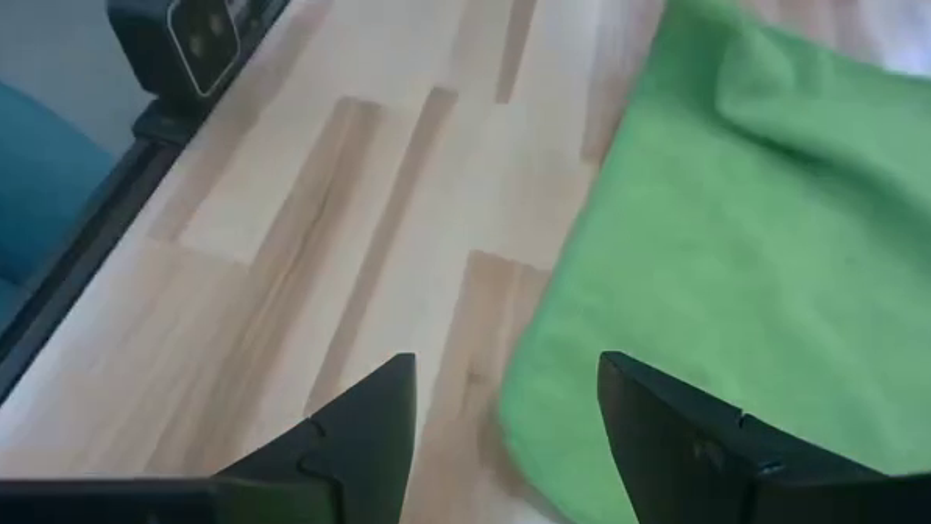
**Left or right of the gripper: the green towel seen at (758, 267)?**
It's right for the green towel seen at (758, 267).

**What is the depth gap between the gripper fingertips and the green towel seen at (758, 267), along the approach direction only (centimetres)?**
Approximately 13.9 centimetres.

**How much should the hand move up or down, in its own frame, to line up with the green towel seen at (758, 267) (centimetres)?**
The gripper should go 2.4 centimetres down.

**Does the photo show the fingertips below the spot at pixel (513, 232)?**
Yes.

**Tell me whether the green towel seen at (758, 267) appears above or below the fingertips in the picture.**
In the picture, the green towel seen at (758, 267) is above the fingertips.

